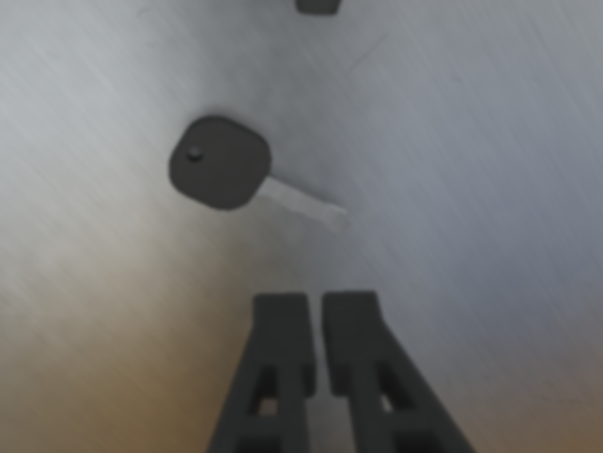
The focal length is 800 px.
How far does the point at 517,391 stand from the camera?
257 mm

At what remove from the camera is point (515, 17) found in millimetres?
186

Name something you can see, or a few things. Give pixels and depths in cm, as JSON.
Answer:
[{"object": "key", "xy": [239, 171], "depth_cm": 20.0}]

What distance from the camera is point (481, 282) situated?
23.1 cm

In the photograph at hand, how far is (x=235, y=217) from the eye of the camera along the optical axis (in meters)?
0.21

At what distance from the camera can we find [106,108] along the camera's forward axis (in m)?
0.19

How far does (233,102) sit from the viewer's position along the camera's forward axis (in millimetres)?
192

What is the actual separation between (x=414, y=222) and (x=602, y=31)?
0.07 metres

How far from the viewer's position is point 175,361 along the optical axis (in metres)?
0.24

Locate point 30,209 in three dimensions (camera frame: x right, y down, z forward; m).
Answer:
(-0.071, -0.004, 0.205)

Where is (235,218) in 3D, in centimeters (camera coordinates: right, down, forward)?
(-1.8, -0.2, 21.2)

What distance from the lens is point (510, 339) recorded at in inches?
9.61
